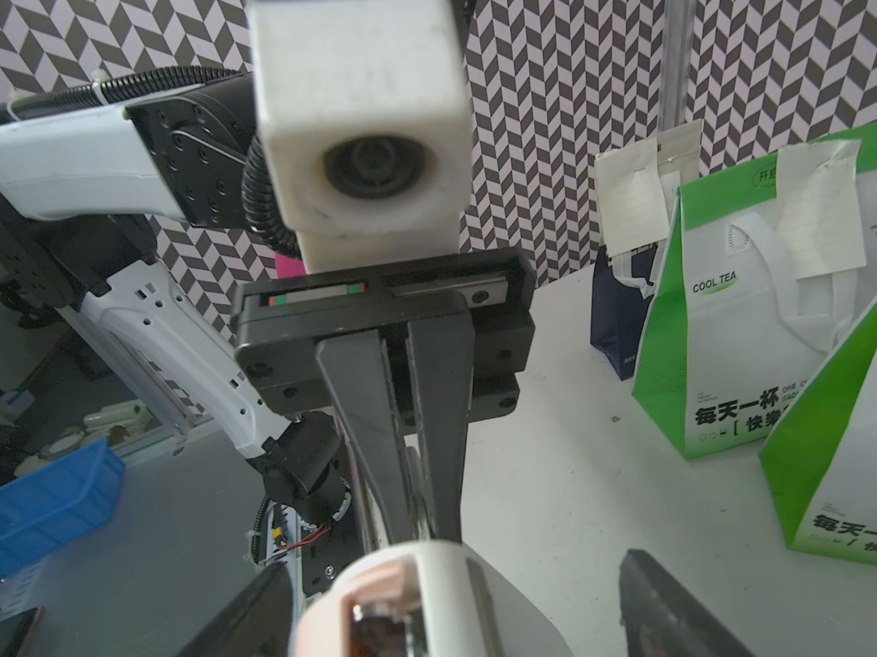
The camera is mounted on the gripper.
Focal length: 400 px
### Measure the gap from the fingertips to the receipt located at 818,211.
approximately 42.6 centimetres

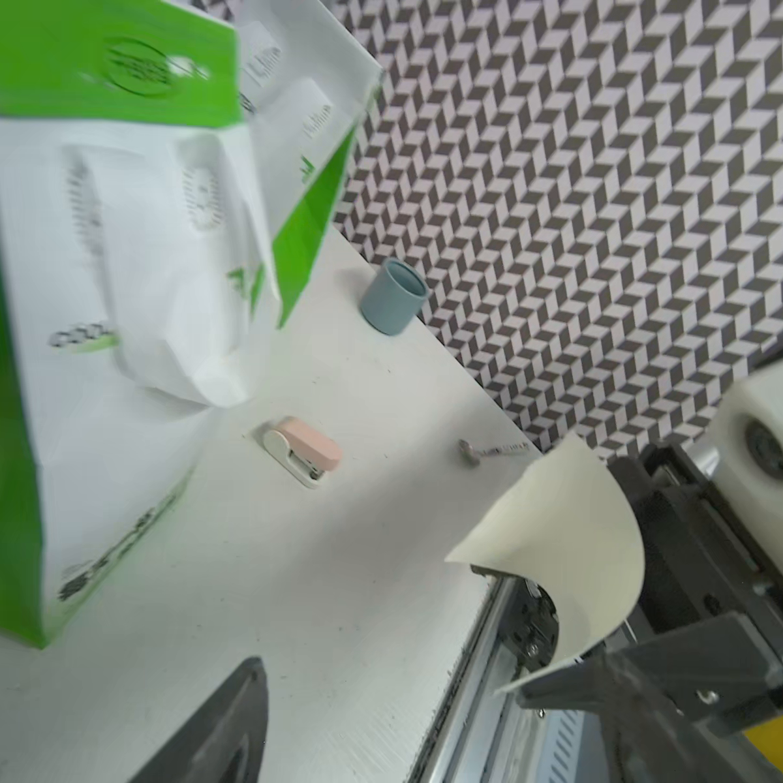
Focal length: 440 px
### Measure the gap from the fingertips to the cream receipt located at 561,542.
approximately 8.7 centimetres

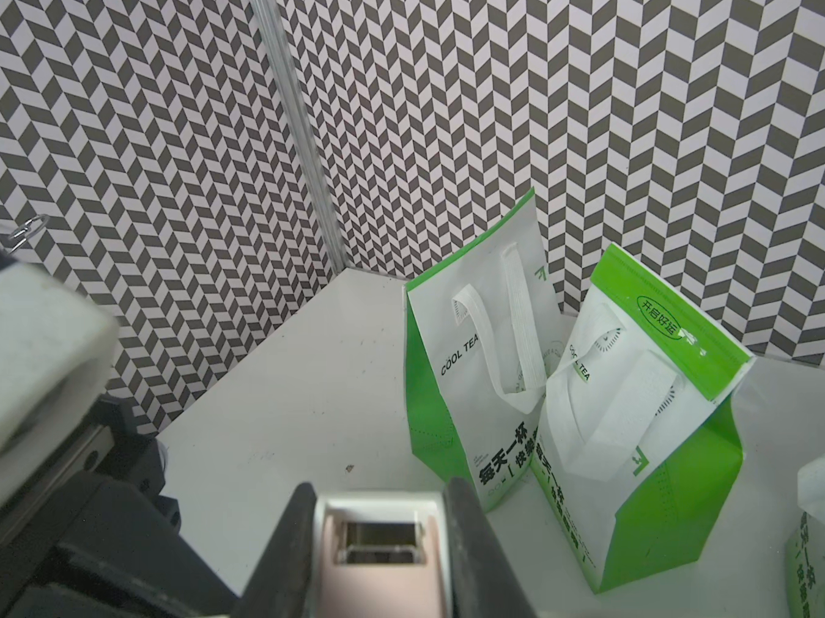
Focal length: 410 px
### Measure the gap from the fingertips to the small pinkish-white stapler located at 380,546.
approximately 1.4 centimetres

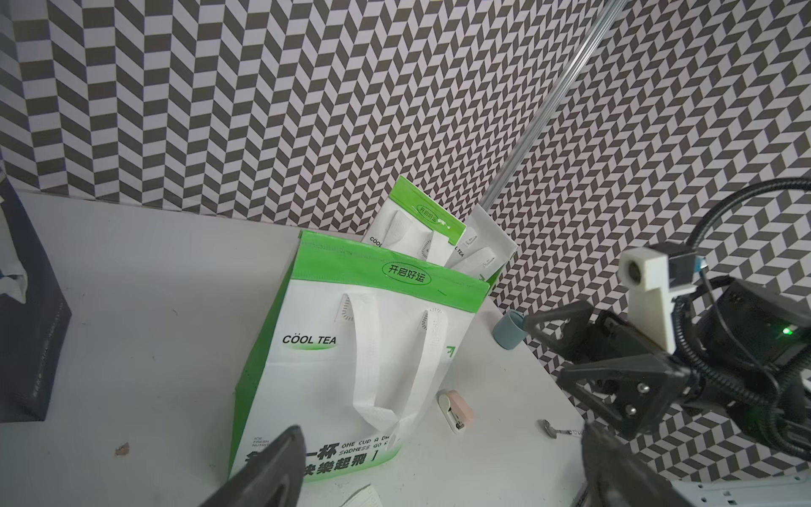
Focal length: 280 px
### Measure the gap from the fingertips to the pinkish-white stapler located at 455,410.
approximately 42.1 centimetres

